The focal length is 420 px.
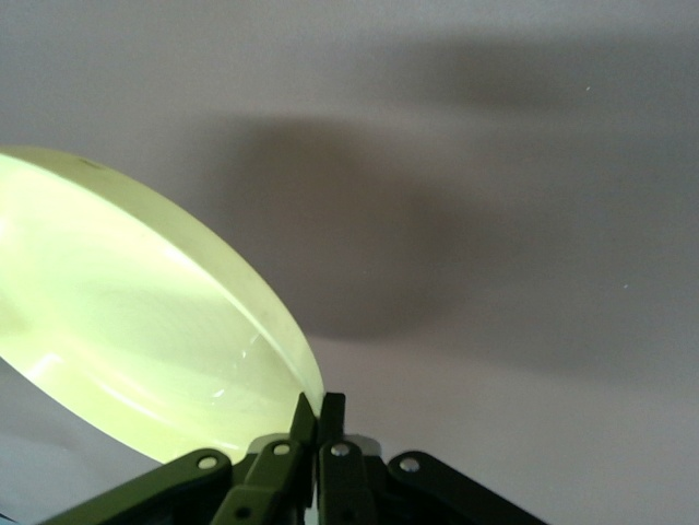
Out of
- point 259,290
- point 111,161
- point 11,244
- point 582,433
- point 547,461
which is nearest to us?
point 259,290

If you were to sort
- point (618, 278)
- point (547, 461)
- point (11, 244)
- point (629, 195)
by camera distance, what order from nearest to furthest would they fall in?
1. point (11, 244)
2. point (629, 195)
3. point (618, 278)
4. point (547, 461)

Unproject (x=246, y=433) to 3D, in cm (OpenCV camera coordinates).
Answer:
(-5.0, 8.0, 19.9)

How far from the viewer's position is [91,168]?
116mm

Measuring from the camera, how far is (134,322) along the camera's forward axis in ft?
0.583

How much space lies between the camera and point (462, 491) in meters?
0.099

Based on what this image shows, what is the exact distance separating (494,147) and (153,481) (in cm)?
24.1

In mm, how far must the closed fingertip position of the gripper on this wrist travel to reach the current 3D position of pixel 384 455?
303

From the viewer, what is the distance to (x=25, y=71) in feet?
1.020

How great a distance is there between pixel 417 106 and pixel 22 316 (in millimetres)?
233

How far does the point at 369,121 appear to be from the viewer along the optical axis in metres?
0.268

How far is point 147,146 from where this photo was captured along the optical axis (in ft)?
1.041

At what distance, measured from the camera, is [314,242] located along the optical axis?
1.061 feet

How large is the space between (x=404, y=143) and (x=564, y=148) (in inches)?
3.73

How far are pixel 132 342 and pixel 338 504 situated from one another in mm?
138

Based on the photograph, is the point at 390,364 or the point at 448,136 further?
the point at 390,364

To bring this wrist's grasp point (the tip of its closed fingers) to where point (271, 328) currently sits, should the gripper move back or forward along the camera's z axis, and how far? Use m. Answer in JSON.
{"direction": "back", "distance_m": 0.040}

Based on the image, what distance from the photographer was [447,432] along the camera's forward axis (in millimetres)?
393

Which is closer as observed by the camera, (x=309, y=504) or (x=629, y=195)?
(x=309, y=504)

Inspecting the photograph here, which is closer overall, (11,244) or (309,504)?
(309,504)

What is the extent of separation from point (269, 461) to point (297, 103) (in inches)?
8.86

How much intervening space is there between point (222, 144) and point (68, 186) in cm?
20.5

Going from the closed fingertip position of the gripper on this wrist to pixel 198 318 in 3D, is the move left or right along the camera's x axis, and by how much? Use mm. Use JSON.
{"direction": "left", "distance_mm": 49}

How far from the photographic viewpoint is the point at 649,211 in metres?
0.254

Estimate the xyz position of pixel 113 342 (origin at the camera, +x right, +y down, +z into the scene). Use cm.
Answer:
(-10.9, 3.6, 19.2)

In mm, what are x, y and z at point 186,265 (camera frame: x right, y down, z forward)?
(-44, 0, 112)

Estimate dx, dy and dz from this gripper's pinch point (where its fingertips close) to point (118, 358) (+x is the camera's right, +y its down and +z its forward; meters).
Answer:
(-0.099, -0.015, 0.034)
